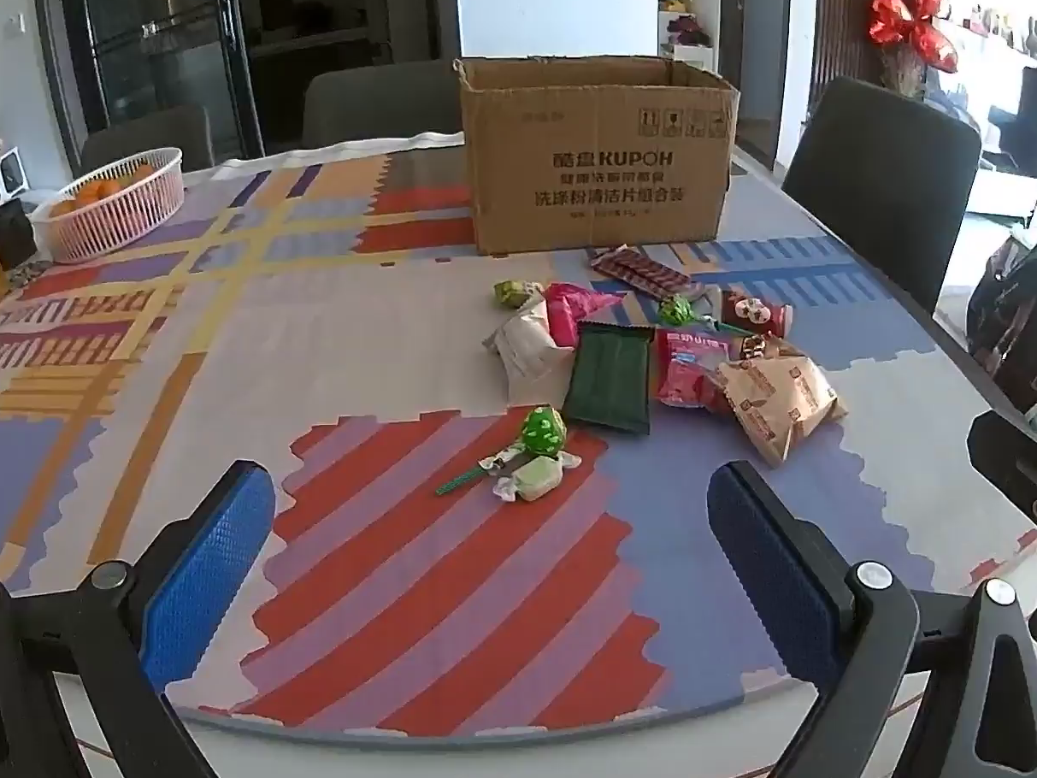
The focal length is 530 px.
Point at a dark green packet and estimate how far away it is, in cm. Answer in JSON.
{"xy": [608, 391], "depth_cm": 30.4}
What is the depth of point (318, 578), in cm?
22.0
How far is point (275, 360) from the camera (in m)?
0.360
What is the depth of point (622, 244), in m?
0.466
